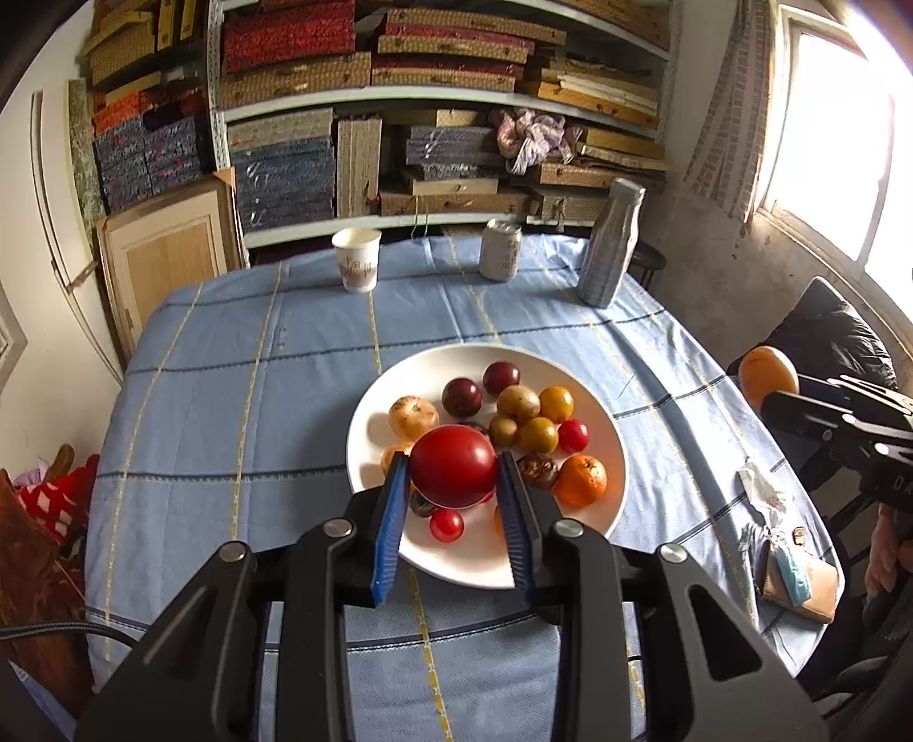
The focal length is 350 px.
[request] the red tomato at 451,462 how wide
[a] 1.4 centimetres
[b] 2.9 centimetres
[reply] [b] 2.9 centimetres
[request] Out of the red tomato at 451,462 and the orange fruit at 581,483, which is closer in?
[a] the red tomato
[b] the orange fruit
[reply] [a] the red tomato
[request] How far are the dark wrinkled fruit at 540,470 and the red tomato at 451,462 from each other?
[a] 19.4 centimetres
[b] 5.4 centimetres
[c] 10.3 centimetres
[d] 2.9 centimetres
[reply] [a] 19.4 centimetres
